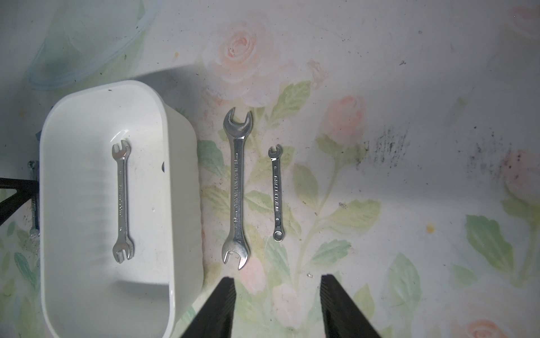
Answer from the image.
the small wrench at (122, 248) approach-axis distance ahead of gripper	12.1 cm
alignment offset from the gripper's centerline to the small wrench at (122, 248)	20.0 cm to the left and 10.8 cm down
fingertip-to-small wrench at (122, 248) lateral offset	20.0 cm to the left
